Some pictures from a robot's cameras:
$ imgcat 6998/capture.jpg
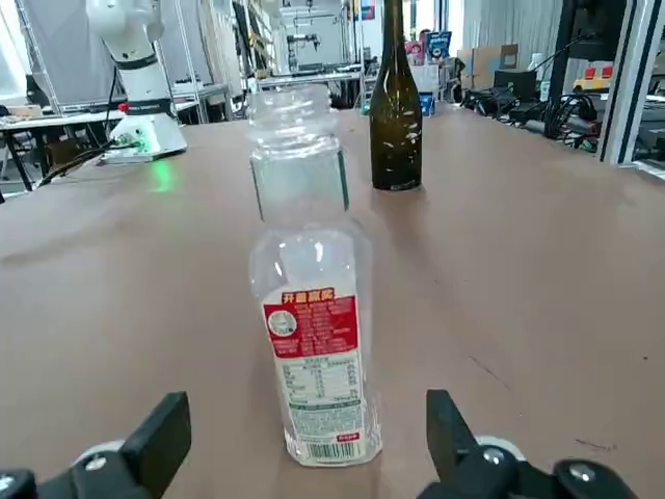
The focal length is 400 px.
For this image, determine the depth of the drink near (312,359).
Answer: Around 0.186 m.
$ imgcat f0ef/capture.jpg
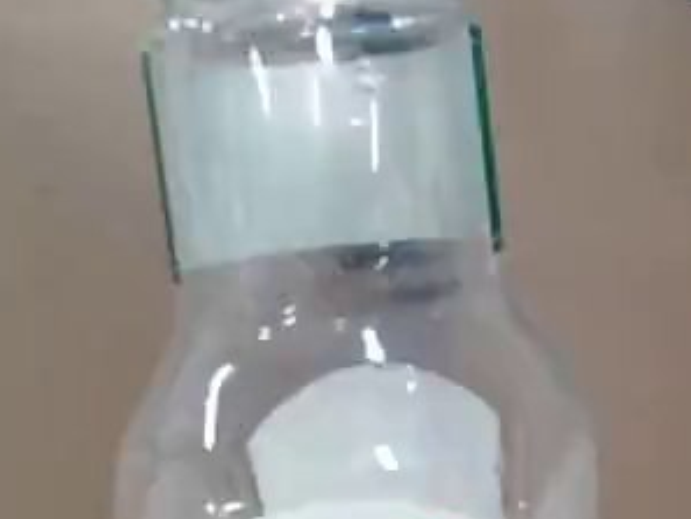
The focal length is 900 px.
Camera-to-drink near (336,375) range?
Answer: Around 0.097 m.
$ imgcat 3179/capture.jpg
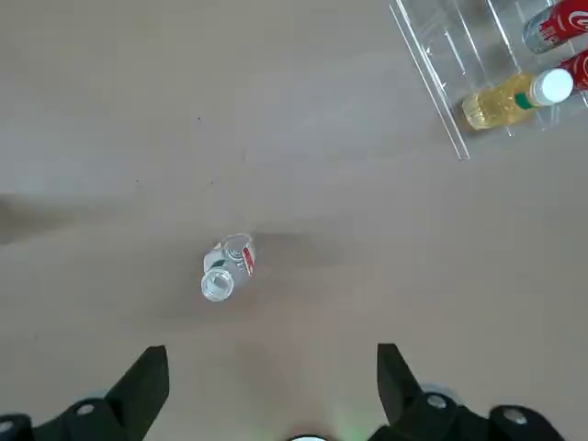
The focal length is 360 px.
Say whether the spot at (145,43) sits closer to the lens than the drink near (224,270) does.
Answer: No.
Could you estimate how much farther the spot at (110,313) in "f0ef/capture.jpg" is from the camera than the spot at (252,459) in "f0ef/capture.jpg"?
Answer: Around 0.540 m.
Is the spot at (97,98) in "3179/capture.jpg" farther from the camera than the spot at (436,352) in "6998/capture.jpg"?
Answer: Yes.
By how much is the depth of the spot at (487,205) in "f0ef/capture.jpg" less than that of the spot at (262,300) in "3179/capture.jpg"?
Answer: 0.557 m.
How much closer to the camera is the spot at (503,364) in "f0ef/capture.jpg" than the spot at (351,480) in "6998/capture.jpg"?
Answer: 0.120 m.
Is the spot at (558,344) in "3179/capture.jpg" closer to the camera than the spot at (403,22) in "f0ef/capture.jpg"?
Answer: No.
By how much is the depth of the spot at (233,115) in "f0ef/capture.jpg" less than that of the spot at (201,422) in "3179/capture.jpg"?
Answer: 0.603 m.
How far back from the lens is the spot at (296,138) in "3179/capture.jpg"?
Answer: Around 0.615 m.
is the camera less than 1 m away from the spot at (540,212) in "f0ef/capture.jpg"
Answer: Yes.
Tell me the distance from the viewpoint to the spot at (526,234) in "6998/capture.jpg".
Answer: Around 0.484 m.
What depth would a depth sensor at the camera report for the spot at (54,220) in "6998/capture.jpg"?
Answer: Around 0.685 m.
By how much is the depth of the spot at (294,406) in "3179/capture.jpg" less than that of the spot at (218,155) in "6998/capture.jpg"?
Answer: 0.405 m.
